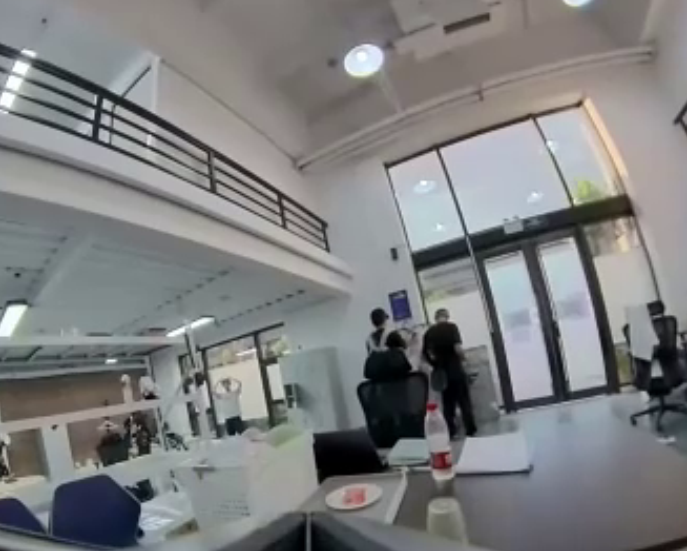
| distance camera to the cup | 43 centimeters |
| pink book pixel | Not found |
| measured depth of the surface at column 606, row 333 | 370 centimeters |
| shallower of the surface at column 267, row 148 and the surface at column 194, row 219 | The surface at column 194, row 219 |
